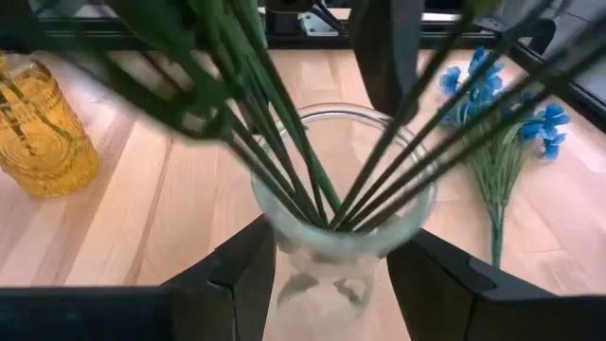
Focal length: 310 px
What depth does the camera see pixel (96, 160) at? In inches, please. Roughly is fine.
About 11 inches.
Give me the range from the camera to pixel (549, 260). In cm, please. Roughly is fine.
24 centimetres from the camera.
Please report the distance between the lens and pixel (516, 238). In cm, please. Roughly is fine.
I'd say 25 centimetres.
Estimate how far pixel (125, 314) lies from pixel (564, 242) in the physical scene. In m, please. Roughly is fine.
roughly 0.32 metres
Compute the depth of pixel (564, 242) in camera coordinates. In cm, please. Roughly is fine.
Looks like 25 centimetres.
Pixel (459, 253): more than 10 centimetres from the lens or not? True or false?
false
